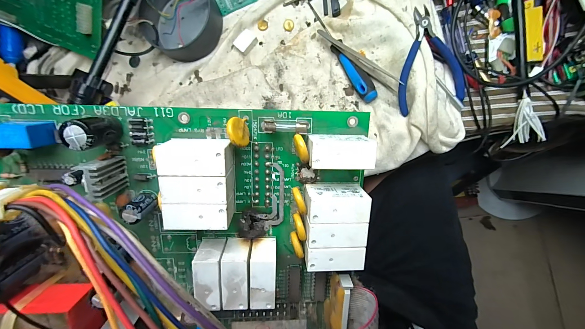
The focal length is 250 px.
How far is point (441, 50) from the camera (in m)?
0.30
